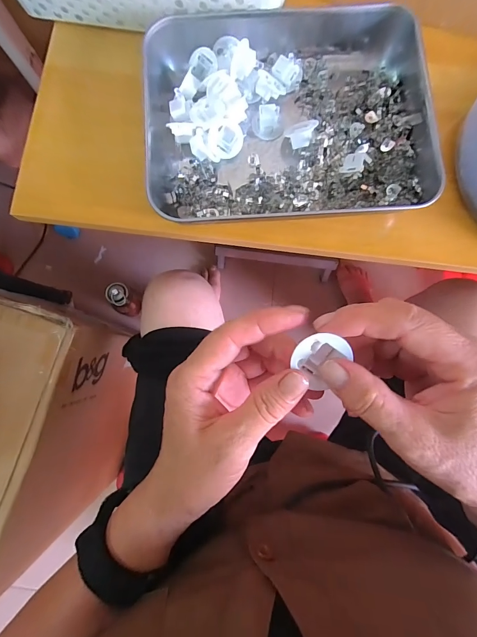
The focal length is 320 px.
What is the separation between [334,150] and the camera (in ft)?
1.053

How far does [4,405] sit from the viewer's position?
0.358 meters

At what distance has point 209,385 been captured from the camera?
0.179 meters

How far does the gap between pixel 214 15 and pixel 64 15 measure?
0.531ft

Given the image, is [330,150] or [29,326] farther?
[29,326]

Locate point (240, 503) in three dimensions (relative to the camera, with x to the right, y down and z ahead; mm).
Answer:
(2, 149, 260)

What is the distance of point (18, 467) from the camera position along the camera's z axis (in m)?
0.349

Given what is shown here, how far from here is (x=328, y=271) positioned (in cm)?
78.5

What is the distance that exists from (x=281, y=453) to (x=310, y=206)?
236 mm

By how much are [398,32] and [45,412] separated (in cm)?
52.5

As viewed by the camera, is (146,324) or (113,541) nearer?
(113,541)

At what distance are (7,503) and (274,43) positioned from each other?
554 mm

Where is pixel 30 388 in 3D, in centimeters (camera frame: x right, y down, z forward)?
(-23.2, 7.8, 35.9)

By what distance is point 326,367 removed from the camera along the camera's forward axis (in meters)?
0.166

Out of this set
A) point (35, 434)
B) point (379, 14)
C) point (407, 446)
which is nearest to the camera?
point (407, 446)

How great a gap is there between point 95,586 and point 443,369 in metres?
0.226

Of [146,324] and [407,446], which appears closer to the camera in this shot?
[407,446]

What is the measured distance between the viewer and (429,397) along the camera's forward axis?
0.154 meters

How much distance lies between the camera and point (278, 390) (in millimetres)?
169

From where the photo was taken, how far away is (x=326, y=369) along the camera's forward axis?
166mm

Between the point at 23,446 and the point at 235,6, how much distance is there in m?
0.485

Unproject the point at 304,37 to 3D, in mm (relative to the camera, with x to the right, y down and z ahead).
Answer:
(66, -281, 322)

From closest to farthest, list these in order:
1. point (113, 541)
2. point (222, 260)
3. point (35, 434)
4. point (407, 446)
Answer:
point (407, 446), point (113, 541), point (35, 434), point (222, 260)
